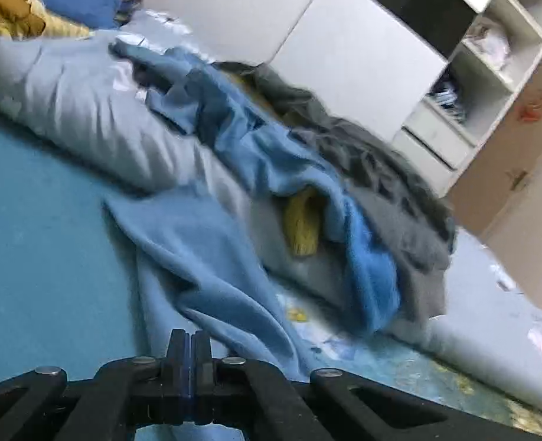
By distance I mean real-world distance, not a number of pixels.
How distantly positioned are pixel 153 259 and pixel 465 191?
139.04 inches

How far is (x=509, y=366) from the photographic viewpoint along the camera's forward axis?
603 millimetres

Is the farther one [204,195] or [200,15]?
[200,15]

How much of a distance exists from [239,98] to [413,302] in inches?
11.57

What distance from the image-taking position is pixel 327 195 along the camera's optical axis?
45.3cm

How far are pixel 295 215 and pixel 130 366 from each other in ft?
1.186

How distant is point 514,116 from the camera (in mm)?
3220

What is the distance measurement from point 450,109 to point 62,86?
205.6cm

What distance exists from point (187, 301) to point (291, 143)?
0.226 metres

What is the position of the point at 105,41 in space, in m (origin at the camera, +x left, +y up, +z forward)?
(0.230, 0.260, 0.565)

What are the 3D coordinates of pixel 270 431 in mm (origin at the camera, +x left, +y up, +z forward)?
(-1, -38, 73)

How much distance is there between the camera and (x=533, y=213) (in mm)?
2747

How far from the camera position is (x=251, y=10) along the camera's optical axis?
1.615 meters

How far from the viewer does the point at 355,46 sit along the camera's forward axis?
1.718m

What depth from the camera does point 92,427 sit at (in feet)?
0.217

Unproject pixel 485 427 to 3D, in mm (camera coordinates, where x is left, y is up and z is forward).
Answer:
(-41, -37, 68)

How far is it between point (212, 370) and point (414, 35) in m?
1.914

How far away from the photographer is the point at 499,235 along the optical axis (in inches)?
115.86

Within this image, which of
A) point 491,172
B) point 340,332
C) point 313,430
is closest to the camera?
point 313,430

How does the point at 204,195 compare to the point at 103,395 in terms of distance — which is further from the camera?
the point at 204,195

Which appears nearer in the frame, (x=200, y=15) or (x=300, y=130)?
(x=300, y=130)

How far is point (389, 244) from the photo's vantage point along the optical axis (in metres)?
0.464

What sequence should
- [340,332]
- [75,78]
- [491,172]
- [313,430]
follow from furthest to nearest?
[491,172] → [340,332] → [75,78] → [313,430]
